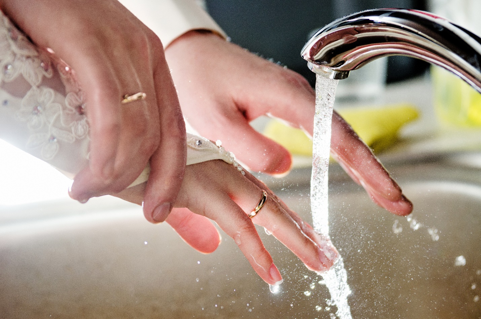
real length of the thin gold ring at (259, 204)? (in centimetres) A rough figure will do.
That's around 2 centimeters.
i need the depth for the thin gold ring at (259, 204)
(in centimetres) A rough figure will do.
That's 41 centimeters.
